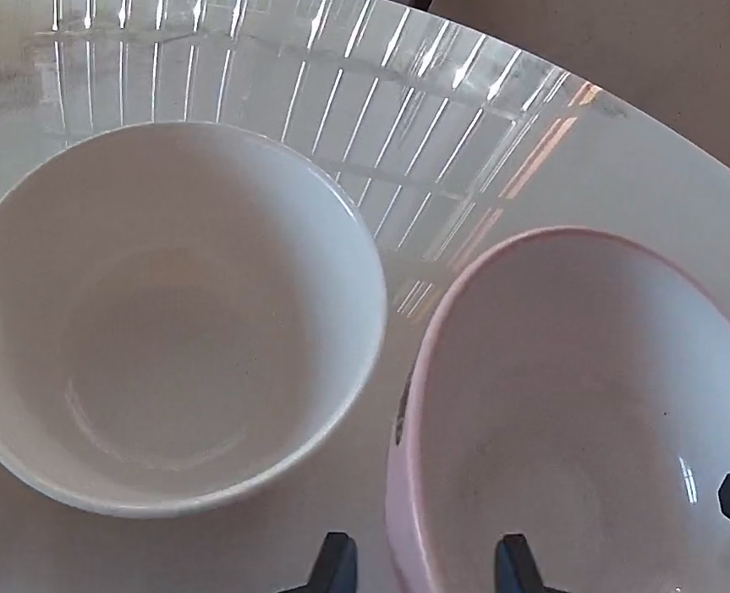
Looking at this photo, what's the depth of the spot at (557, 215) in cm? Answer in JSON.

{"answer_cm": 28.1}

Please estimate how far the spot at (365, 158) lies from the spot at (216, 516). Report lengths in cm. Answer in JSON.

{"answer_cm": 18.1}

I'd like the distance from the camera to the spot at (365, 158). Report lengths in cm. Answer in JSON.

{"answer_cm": 25.7}

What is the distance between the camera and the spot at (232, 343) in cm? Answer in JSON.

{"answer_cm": 18.1}

